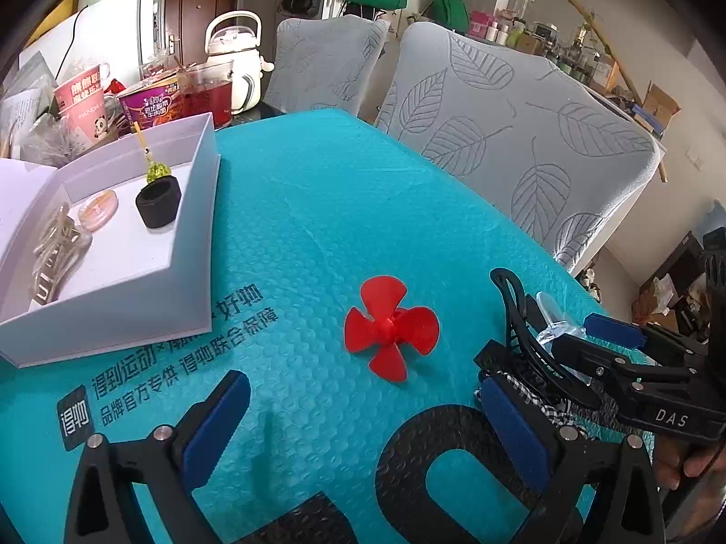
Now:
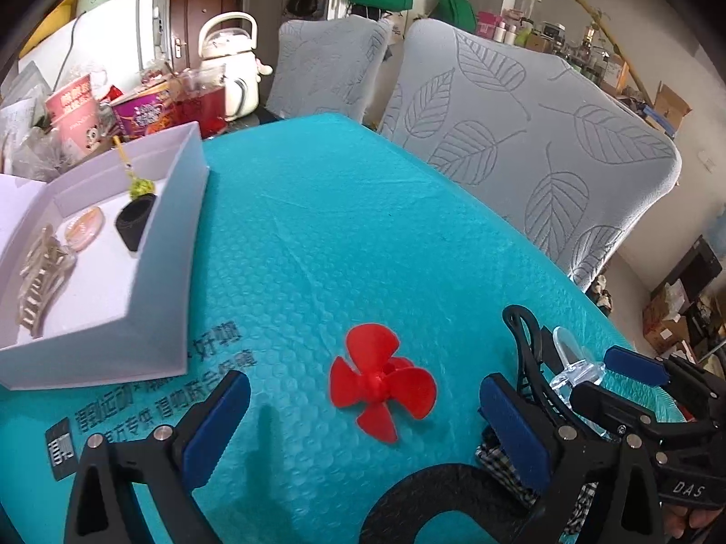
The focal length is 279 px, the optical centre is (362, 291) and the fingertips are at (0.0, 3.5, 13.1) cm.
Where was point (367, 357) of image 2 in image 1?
[379, 304]
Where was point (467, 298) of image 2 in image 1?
[459, 267]
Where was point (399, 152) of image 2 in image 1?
[395, 144]
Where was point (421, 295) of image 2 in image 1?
[418, 264]
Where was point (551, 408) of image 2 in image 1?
[539, 360]
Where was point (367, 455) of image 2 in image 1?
[379, 396]
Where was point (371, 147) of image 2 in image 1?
[369, 140]
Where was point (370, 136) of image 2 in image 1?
[368, 129]
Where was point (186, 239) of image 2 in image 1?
[206, 216]
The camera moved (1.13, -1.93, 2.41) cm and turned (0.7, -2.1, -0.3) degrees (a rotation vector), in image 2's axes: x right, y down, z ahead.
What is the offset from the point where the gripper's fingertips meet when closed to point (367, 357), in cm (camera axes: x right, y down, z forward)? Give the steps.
In image 1: (379, 304)
Lens distortion: small
Without the rotation = (379, 304) rotated by (-0.7, 2.1, 0.3) degrees = (389, 308)
Parallax in y = 308 - 357 = -49 px
Pixels from centre = 308 - 291 = 17 px
Depth = (focal length × move down - pixels from centre × move ahead) / parallax = (279 × (-1.93) - 17 × 2.41) / (-49) = (-538.47 - 40.97) / (-49) = -579.44 / (-49) = 11.8 cm
Right of the camera = (x - centre x) × depth / focal length = (367 - 362) × 11.8 / 279 = 0.2 cm
Down from the camera = (y - centre y) × depth / focal length = (357 - 291) × 11.8 / 279 = 2.8 cm
Offset = (right, down, depth) - fingertips = (0.2, 2.8, 11.8) - (0.0, 3.5, 13.1) = (0.2, -0.7, -1.3) cm
Would the fingertips close on that exact spot? yes
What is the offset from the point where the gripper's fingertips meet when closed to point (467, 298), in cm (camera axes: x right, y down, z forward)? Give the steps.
In image 1: (459, 267)
Lens distortion: small
Without the rotation = (459, 267) rotated by (-0.7, 2.1, 0.3) degrees = (471, 271)
Parallax in y = 271 - 298 = -27 px
Pixels from centre = 271 - 291 = -20 px
Depth = (focal length × move down - pixels from centre × move ahead) / parallax = (279 × (-1.93) - (-20) × 2.41) / (-27) = (-538.47 - (-48.2)) / (-27) = -490.27 / (-27) = 18.2 cm
Right of the camera ≈ 7.1 cm
Down from the camera ≈ 0.4 cm
Offset = (right, down, depth) - fingertips = (7.1, 0.4, 18.2) - (0.0, 3.5, 13.1) = (7.1, -3.1, 5.1) cm
Would the fingertips close on that exact spot? no
